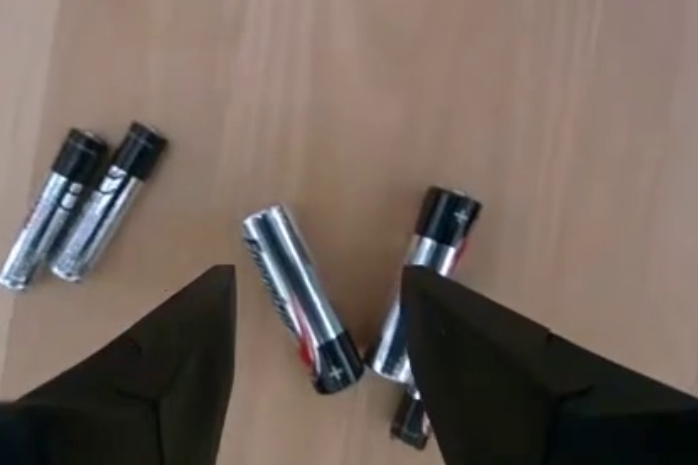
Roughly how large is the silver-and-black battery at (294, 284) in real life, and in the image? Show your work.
Real size ≈ 4.9 cm
Edges: (259, 211), (344, 388)
Size in the image = √((344 - 259)² + (388 - 211)²) = 196 px
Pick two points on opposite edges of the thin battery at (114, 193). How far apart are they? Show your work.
Real size ≈ 4.3 cm
Edges: (64, 278), (153, 129)
Size in the image = √((153 - 64)² + (278 - 129)²) = 174 px
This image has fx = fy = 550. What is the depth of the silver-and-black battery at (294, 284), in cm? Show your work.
Distance = focal length · real size / size in the image = 550 · 4.9 / 196 = 13.8 cm
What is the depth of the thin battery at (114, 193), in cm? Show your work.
Distance = focal length · real size / size in the image = 550 · 4.3 / 174 = 13.6 cm
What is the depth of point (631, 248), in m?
0.146
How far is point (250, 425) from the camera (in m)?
0.146
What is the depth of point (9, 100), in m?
0.140
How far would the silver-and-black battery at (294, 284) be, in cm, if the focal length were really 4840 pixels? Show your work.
Distance = focal length · real size / size in the image = 4840 · 4.9 / 196 = 121.0 cm
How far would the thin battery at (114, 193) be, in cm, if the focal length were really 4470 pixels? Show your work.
Distance = focal length · real size / size in the image = 4470 · 4.3 / 174 = 110.5 cm
